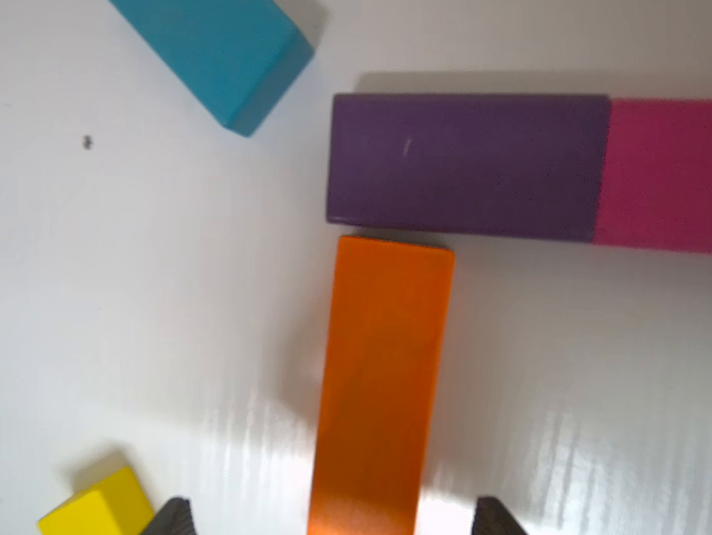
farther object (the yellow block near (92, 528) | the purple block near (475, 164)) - The yellow block.
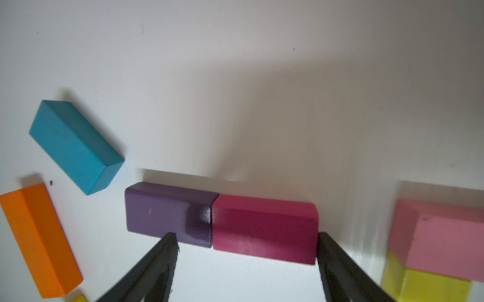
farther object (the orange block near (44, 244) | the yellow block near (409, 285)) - The orange block.
